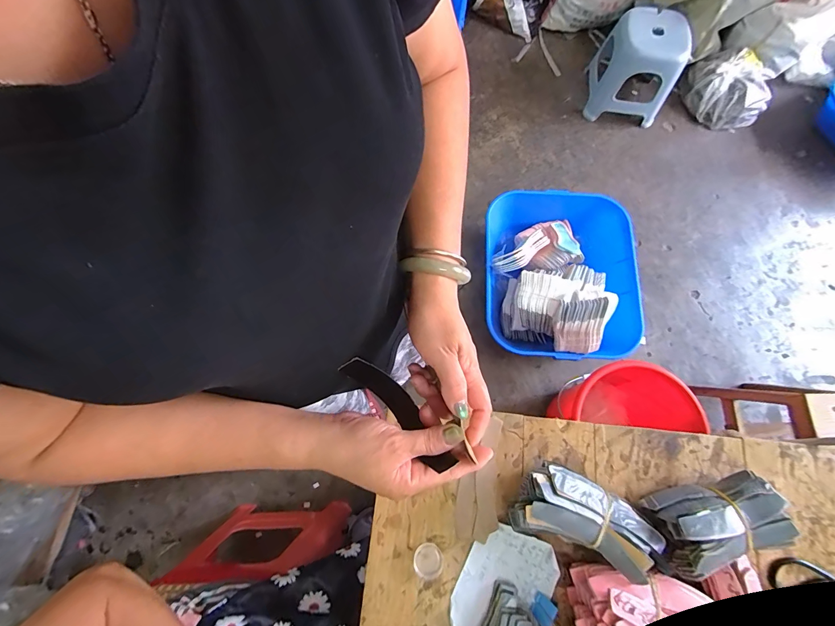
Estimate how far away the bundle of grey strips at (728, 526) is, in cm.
53.6
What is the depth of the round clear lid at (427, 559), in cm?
56.2
